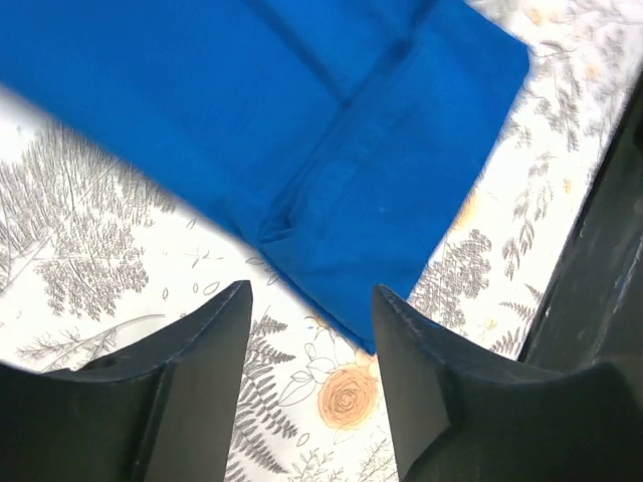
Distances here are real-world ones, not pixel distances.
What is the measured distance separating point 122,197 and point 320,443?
18.0 centimetres

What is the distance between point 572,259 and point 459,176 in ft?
0.47

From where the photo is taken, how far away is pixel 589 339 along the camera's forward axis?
31.5cm

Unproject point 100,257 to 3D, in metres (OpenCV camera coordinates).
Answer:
(-0.106, 0.006, 0.196)

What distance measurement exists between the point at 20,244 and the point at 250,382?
5.29 inches

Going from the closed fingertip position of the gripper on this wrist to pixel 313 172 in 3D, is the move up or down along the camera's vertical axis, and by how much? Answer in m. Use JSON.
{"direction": "up", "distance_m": 0.059}

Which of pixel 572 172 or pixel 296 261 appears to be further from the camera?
pixel 572 172

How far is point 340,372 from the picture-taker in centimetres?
24.0

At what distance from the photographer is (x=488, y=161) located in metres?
0.28

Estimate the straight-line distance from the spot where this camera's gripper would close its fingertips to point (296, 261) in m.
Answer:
0.06

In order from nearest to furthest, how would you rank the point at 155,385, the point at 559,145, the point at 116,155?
the point at 155,385, the point at 116,155, the point at 559,145

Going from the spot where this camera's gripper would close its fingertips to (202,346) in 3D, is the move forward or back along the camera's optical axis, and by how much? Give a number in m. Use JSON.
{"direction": "back", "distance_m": 0.058}

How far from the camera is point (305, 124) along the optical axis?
22.6 cm

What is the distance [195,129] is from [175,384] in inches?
6.28

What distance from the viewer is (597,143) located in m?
0.32

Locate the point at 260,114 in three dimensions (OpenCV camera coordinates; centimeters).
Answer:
(-2.9, -7.2, 21.8)

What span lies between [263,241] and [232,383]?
3.59 inches

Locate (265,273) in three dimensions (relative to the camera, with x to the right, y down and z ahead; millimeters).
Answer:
(-27, 16, 224)

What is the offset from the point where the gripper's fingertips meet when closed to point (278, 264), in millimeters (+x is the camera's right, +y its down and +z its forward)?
(-17, -7, 62)

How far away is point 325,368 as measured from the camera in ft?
0.78

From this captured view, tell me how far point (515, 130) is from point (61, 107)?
286mm

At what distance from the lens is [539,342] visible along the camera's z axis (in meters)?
0.30

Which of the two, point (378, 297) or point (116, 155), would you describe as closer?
point (378, 297)

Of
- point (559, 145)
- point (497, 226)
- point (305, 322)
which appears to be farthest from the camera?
point (559, 145)

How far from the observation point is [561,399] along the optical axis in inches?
1.68

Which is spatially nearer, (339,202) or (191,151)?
(191,151)

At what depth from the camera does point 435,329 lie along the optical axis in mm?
98
